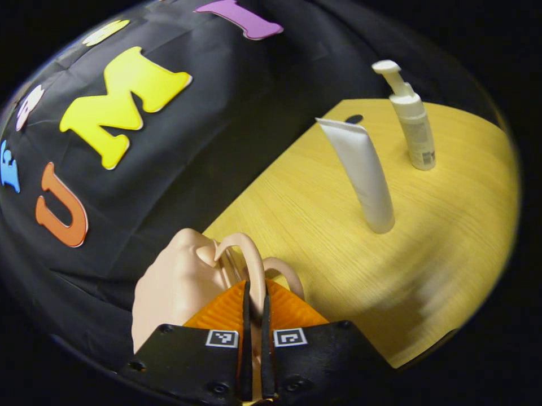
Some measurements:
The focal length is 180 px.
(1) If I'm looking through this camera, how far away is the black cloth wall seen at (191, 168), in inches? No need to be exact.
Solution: 14 in
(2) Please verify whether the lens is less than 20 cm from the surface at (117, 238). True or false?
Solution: false
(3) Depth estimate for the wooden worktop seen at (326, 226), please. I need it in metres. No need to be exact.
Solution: 0.23 m
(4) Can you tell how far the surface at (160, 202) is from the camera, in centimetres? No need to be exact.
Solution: 36 cm
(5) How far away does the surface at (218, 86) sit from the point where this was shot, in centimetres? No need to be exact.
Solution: 29 cm
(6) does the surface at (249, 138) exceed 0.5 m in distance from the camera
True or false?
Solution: false
